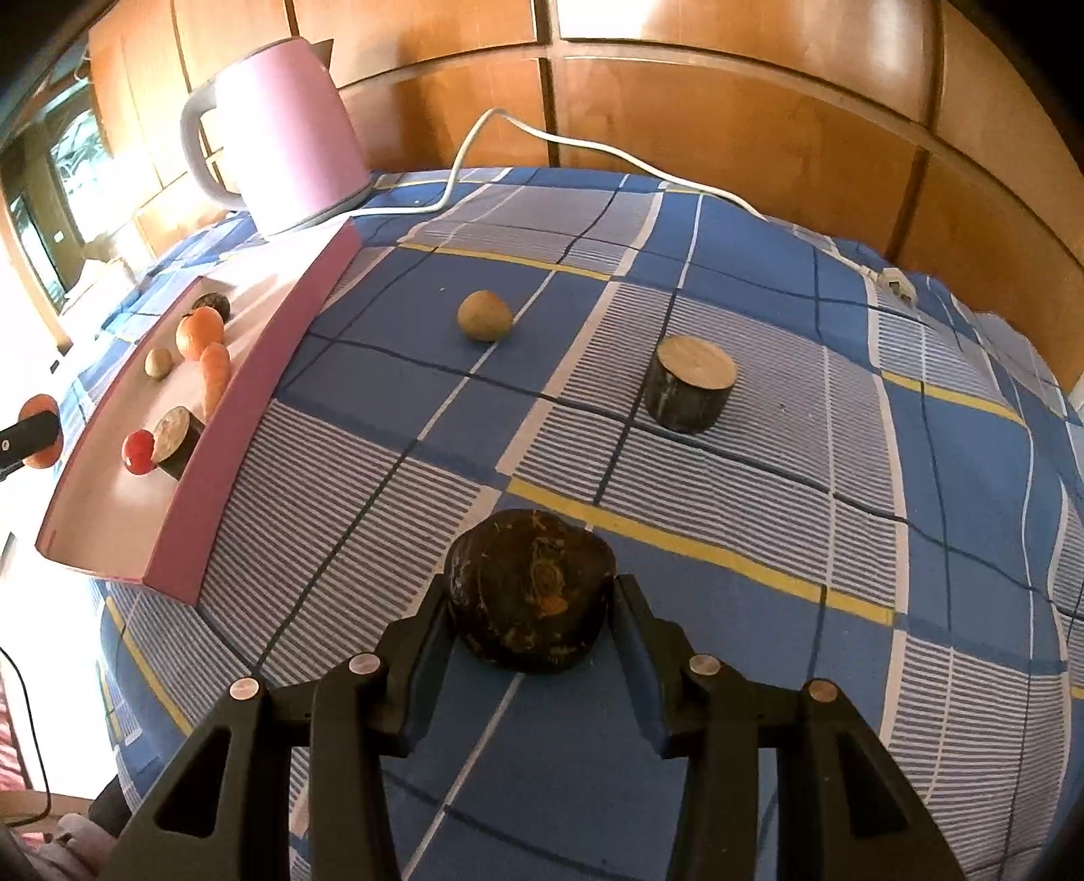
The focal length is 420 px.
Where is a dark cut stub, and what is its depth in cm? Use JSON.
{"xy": [528, 579], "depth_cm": 10.4}
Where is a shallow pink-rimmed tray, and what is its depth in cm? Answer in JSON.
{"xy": [265, 280], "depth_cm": 27.6}
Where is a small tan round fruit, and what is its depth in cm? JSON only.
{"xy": [483, 316], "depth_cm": 18.5}
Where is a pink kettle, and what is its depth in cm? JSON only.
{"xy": [299, 167], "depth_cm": 28.3}
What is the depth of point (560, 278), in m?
0.230
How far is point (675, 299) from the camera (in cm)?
21.4
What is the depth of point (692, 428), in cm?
16.0
